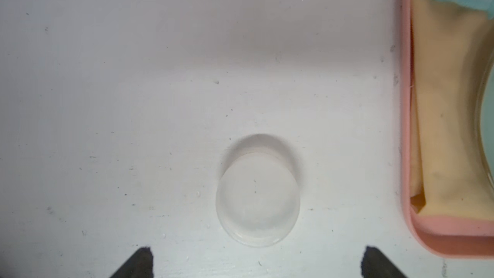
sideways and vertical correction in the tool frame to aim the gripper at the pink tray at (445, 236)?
Right 15.4 cm / down 9.0 cm.
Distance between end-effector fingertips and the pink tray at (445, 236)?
19.8 cm.
